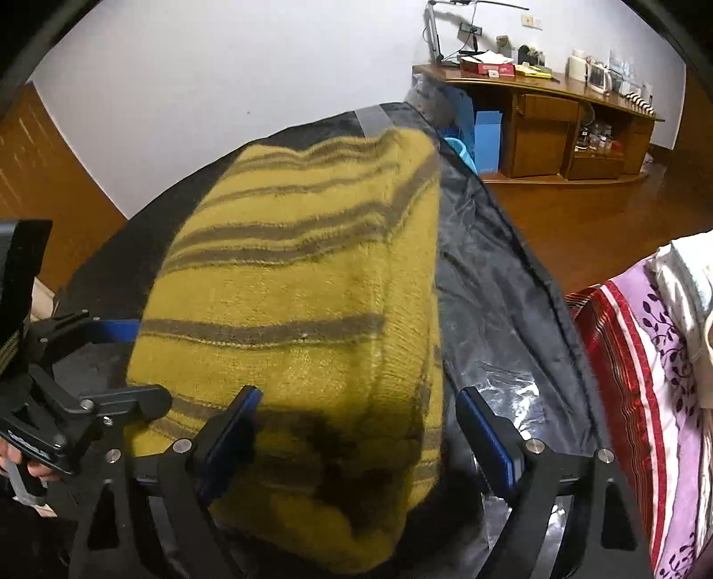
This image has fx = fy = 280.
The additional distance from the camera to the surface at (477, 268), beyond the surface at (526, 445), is 12.1 cm.
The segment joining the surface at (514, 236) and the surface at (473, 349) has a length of 10.6 cm.
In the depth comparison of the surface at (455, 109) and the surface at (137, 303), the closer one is the surface at (137, 303).
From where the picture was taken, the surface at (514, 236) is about 19.3 cm away.
